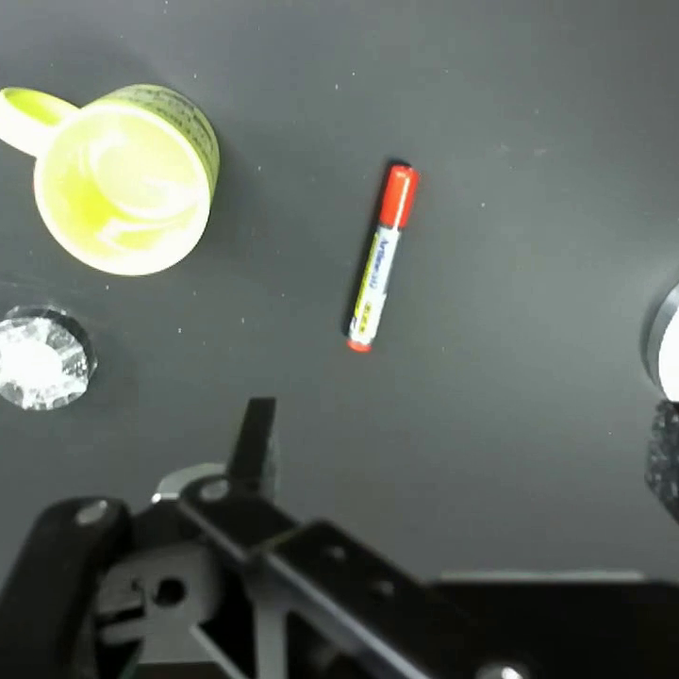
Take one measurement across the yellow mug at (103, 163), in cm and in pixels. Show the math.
Real size ~ 8.7 cm
Opposite edges: (102, 97), (106, 272)
Size in pixels = sqrt((106 - 102)**2 + (272 - 97)**2) = 175 px
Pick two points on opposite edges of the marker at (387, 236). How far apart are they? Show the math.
Real size ~ 13.2 cm
Opposite edges: (359, 351), (406, 165)
Size in pixels = sqrt((406 - 359)**2 + (351 - 165)**2) = 192 px
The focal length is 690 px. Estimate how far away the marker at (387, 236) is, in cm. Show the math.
Depth = focal length * real size / size in pixels = 690 * 13.2 / 192 = 47.4 cm
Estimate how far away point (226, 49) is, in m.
0.412
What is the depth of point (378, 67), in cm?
42.3
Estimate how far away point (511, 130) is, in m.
0.447
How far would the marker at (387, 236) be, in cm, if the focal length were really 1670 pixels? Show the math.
Depth = focal length * real size / size in pixels = 1670 * 13.2 / 192 = 114.8 cm
